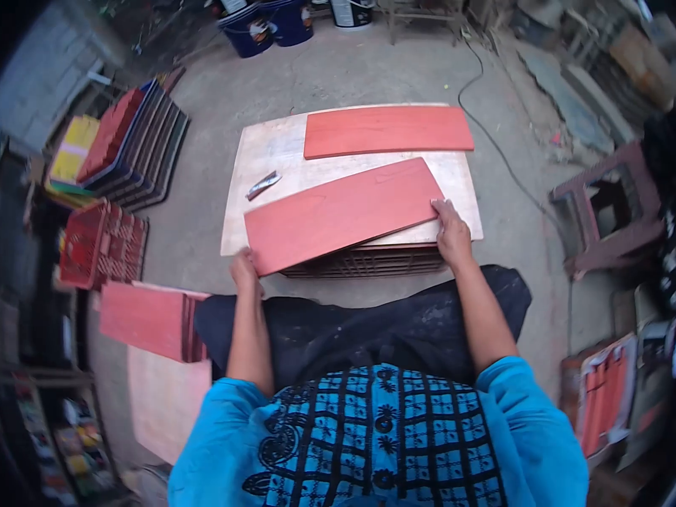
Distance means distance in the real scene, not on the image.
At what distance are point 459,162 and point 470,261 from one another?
26.6 centimetres

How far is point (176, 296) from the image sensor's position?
1.534 feet

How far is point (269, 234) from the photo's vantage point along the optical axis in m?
0.519

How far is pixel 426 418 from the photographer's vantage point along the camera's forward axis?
8.18 inches

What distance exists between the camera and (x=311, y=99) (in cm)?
109.1

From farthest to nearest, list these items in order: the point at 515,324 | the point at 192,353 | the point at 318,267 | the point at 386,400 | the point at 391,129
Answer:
the point at 318,267 → the point at 391,129 → the point at 192,353 → the point at 515,324 → the point at 386,400

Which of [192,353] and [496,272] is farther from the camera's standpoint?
[192,353]

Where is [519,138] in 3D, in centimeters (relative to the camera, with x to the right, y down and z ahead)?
(78.1, -51.5, 84.8)

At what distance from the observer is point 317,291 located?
84.5cm

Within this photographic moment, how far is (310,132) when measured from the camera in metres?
0.611

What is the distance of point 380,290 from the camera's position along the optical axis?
2.638ft

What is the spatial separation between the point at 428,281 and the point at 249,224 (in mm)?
579

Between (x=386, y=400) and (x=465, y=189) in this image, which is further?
(x=465, y=189)

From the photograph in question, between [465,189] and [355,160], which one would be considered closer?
[465,189]

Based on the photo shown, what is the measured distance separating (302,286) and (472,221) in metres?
0.571

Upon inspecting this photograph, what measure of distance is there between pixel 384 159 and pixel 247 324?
1.497ft

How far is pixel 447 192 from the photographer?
53.0 cm

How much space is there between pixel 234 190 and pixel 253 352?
431 millimetres

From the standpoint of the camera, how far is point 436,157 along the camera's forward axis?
554 millimetres

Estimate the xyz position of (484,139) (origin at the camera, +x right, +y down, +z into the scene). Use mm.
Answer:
(597, -478, 876)

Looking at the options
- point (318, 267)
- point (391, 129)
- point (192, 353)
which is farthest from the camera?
point (318, 267)

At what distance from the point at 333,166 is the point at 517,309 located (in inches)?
19.79

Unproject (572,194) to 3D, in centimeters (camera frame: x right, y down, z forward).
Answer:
(82.3, -22.1, 61.9)
